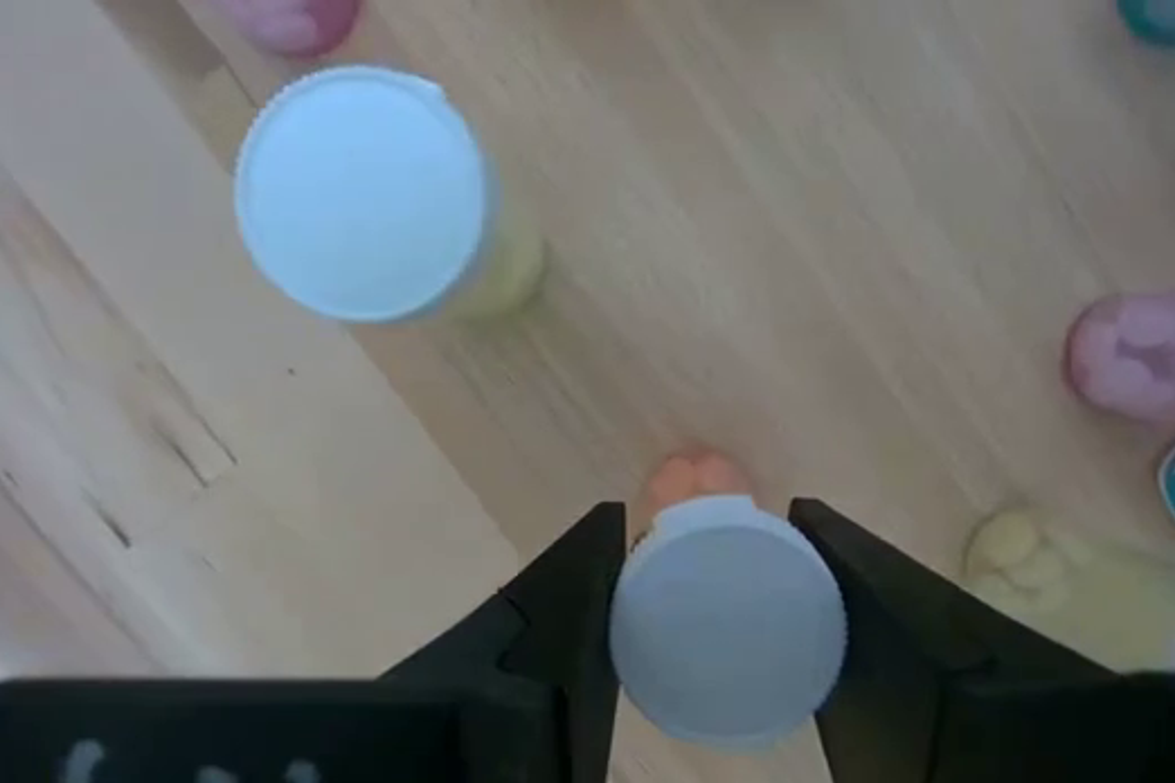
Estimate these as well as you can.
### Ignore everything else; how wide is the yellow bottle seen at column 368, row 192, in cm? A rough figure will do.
3 cm.

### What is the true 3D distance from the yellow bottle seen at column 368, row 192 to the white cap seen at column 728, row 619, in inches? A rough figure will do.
2 in.

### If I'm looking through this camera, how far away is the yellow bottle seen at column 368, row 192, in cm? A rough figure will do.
8 cm.

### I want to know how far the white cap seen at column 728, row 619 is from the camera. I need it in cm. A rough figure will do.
8 cm.

